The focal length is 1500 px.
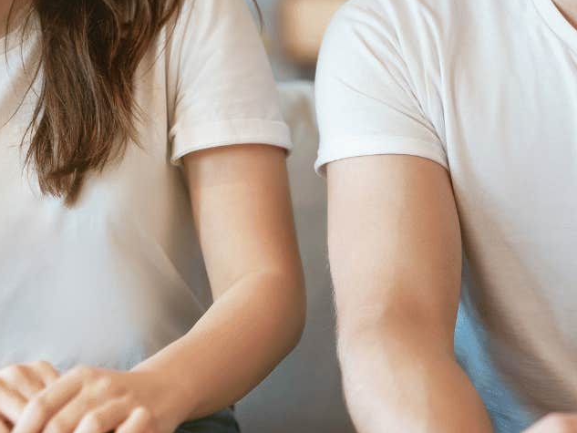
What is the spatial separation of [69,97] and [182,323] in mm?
258

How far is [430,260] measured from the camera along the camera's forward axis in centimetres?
134

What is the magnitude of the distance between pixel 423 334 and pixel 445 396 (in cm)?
8

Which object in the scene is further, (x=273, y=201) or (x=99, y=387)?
(x=273, y=201)

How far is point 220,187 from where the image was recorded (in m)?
1.49

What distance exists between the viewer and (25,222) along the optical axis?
148cm

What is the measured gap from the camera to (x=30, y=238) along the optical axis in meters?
1.48

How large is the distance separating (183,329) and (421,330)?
33cm

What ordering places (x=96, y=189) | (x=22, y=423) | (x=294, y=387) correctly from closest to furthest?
(x=22, y=423) → (x=96, y=189) → (x=294, y=387)

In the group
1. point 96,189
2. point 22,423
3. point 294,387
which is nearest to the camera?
point 22,423

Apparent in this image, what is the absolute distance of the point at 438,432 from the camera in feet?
3.94

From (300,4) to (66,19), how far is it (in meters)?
3.66

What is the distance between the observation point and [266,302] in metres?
1.42

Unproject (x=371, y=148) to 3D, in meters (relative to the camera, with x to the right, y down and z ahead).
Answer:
(0.08, -0.06, 1.38)

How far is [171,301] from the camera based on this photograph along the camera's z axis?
4.99 feet

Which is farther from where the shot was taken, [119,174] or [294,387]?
[294,387]

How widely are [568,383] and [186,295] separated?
0.39 metres

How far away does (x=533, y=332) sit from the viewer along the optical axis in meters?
1.42

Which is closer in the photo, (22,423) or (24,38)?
(22,423)

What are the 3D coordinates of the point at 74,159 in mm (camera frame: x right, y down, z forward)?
(-209, -56, 1471)

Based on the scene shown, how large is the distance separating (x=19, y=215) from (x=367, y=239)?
0.36 m

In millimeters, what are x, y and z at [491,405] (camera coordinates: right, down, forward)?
(200, 185, 1479)

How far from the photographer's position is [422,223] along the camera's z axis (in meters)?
1.36
